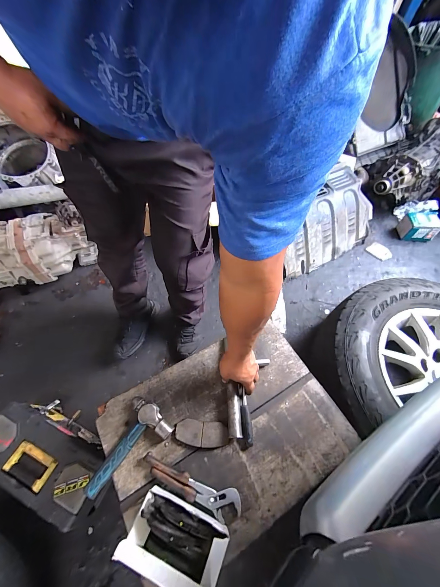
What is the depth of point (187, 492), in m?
0.493
